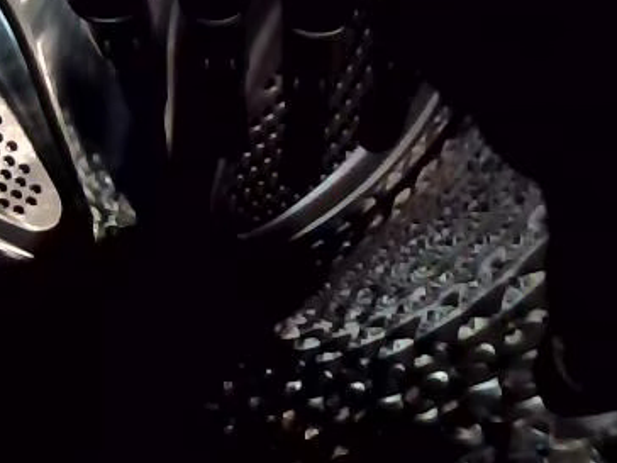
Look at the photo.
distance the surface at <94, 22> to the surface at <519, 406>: 4in
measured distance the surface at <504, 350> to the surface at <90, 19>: 4in
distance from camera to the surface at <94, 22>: 4in
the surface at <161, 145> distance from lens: 3in
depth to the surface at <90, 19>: 4in
